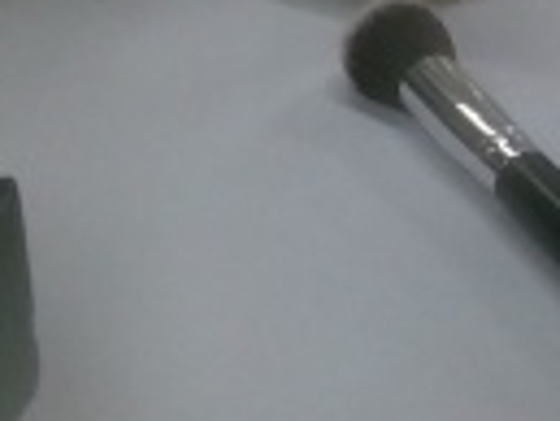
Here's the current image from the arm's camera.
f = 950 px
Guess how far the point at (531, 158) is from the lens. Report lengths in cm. 23.3 centimeters.
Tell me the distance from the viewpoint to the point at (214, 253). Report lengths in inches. Around 9.7 inches.
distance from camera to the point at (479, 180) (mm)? Depth: 246 millimeters.
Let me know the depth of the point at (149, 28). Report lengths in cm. The camera is 34.4 centimeters from the point at (149, 28).
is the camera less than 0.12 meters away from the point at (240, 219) No.
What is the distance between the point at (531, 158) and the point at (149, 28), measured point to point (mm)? Best guess: 165 millimeters.
